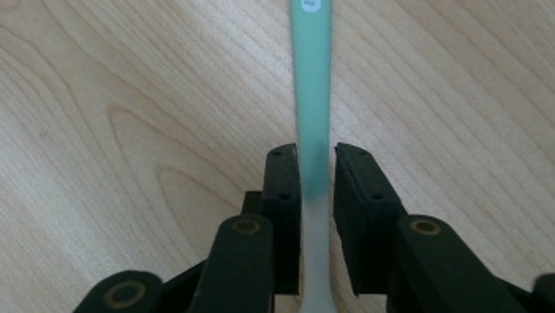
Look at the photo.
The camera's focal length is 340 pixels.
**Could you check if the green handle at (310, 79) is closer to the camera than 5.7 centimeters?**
no

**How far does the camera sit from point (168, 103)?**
approx. 13.0 centimeters

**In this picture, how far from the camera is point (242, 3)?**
approx. 12.9 centimeters

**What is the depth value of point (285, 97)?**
approx. 12.9 centimeters

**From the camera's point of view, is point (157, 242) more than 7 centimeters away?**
yes

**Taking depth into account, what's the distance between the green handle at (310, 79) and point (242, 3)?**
approx. 3.9 centimeters

